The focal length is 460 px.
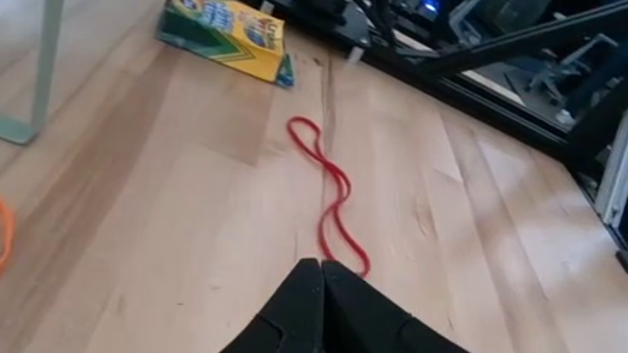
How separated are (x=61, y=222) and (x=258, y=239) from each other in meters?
0.10

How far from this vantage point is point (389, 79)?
0.52 meters

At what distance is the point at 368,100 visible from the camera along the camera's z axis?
453 millimetres

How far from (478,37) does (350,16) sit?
109.68 inches

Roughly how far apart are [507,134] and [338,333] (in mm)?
548

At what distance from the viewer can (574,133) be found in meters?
0.58

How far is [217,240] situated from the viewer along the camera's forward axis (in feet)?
0.75

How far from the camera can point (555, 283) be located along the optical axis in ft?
1.18

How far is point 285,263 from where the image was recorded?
0.786 feet

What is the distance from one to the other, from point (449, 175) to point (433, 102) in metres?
0.15

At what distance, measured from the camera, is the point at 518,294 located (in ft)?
1.06

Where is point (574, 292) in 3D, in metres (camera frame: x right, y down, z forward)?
(0.202, 0.091, 0.365)

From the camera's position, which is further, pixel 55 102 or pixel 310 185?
pixel 310 185

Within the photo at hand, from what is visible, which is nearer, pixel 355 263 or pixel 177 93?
pixel 355 263

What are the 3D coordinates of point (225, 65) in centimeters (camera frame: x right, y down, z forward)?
(-7.2, -8.9, 37.0)

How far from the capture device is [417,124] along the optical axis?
465 millimetres

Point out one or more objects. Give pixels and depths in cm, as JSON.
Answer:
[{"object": "crayon box", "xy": [227, 31], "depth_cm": 36.4}]

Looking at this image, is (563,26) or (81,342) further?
(563,26)
